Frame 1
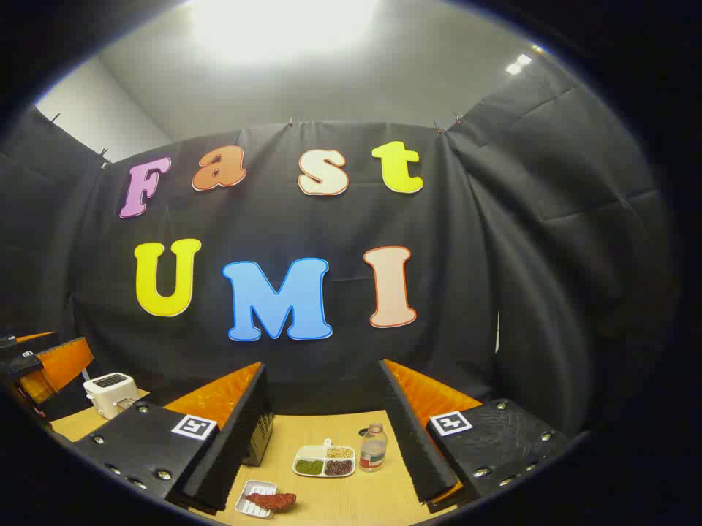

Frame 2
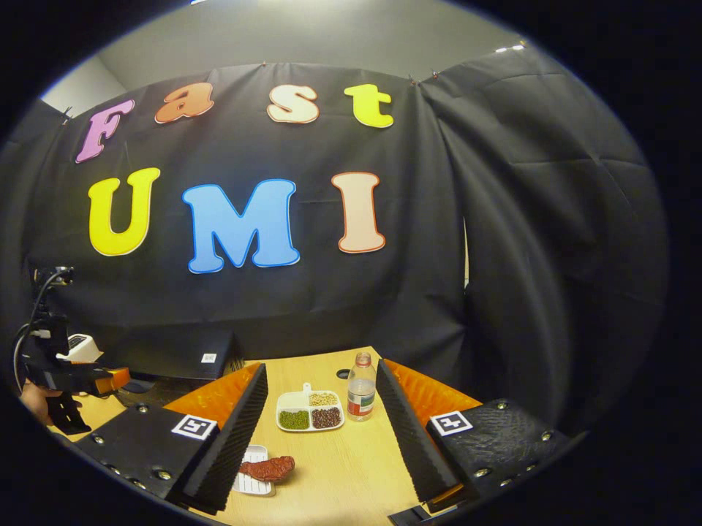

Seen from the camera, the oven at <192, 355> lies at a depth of 388 mm.
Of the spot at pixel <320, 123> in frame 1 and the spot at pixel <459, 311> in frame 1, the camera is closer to the spot at pixel <459, 311> in frame 1.
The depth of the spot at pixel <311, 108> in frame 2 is 647 mm.
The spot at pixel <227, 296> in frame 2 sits 626 mm from the camera.
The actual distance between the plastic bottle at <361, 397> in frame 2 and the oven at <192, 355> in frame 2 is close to 376 mm.
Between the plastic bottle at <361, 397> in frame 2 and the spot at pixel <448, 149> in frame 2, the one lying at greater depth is the spot at pixel <448, 149> in frame 2.
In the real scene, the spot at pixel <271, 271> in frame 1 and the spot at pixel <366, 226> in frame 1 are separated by 361 mm, point to point.
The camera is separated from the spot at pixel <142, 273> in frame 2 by 513 mm.
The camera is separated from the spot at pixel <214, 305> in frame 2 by 612 mm.
